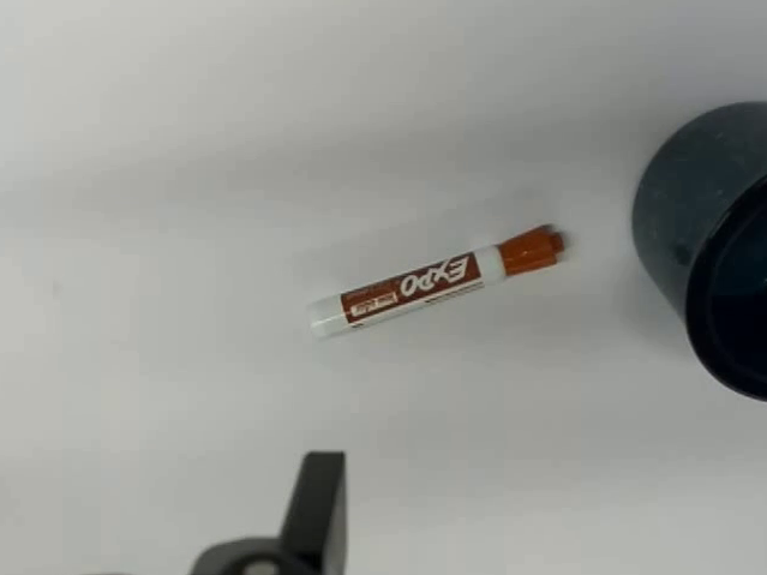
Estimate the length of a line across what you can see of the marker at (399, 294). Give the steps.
Physical span ≈ 12.2 cm
Edge pixels: (311, 324), (562, 240)
Apparent span = √((562 − 311)² + (324 − 240)²) = 265 px
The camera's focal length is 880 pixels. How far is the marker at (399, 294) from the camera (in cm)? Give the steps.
Depth = focal length × physical span ÷ apparent span = 880 × 12.2 ÷ 265 = 40.5 cm
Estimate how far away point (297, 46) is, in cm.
35.4
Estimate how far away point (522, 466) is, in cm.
46.6
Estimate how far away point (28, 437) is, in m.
0.437
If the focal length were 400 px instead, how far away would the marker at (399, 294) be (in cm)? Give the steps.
Depth = focal length × physical span ÷ apparent span = 400 × 12.2 ÷ 265 = 18.4 cm
